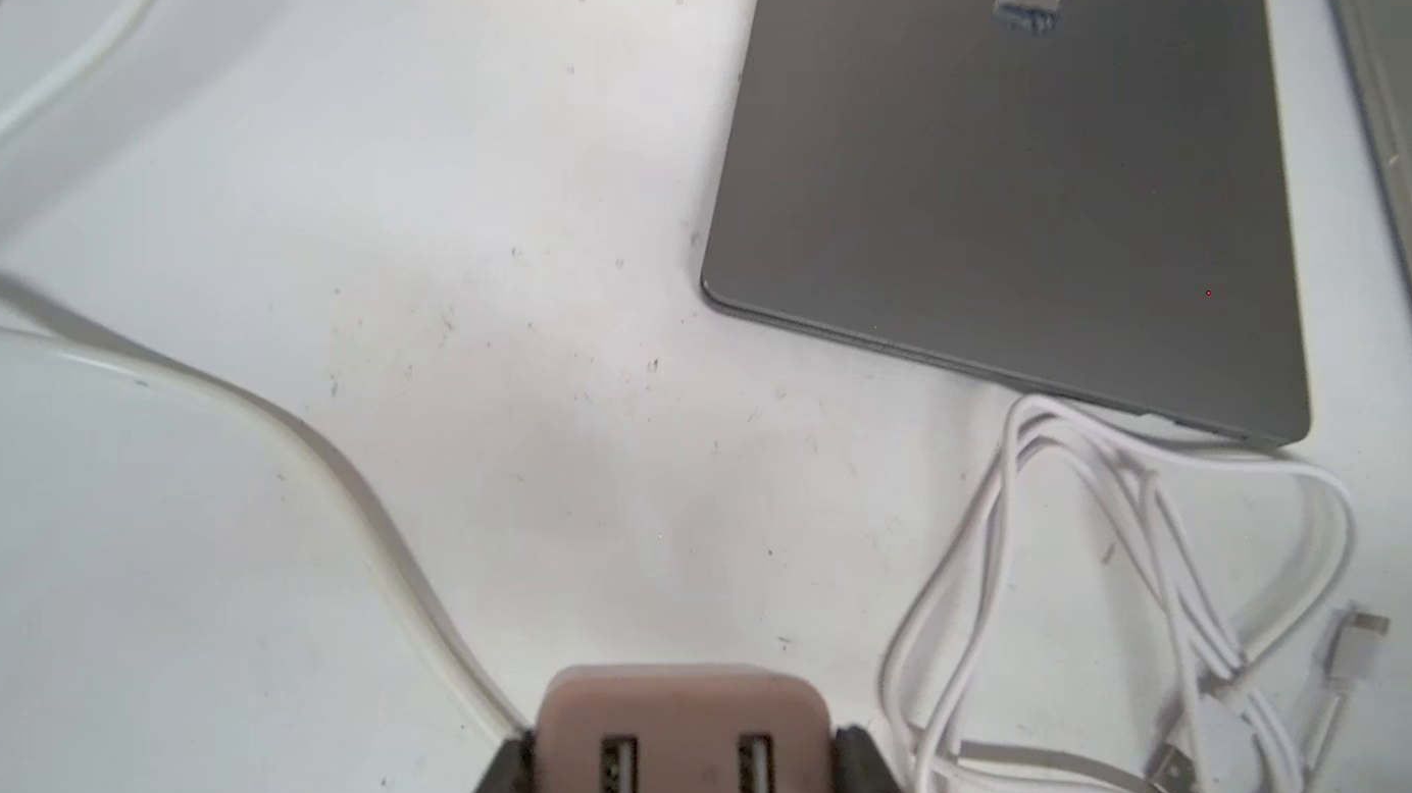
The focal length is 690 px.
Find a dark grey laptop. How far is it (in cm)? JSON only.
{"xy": [1002, 178], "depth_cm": 24.9}
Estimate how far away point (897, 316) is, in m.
0.229
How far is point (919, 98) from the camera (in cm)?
25.7
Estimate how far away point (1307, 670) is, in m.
0.214
